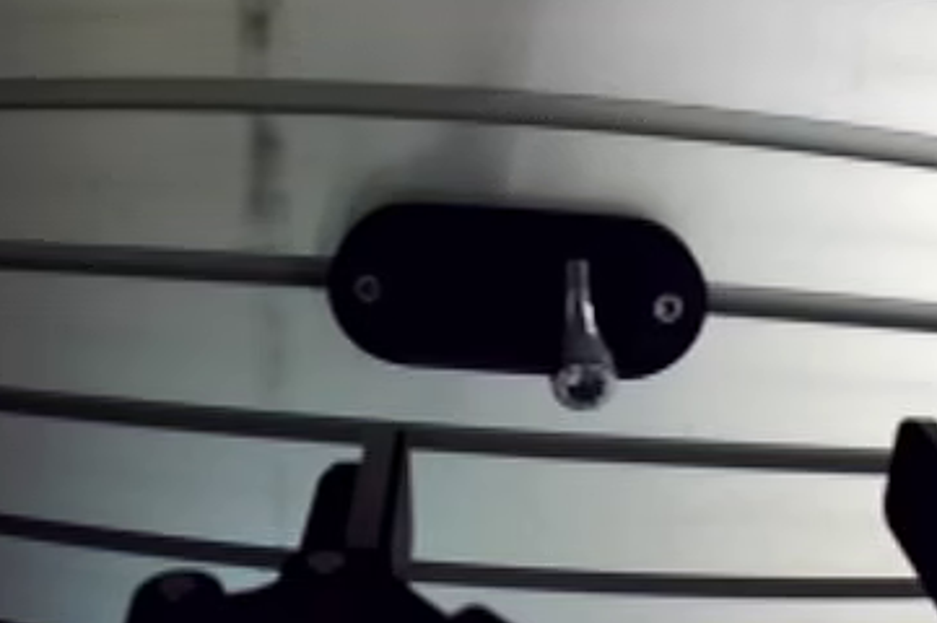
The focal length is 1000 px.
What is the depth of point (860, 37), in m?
0.25
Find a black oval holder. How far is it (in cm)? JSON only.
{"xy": [502, 289], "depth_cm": 26.7}
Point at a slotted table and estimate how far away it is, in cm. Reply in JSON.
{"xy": [164, 180], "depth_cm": 27.3}
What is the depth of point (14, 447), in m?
0.31
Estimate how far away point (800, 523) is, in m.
0.31
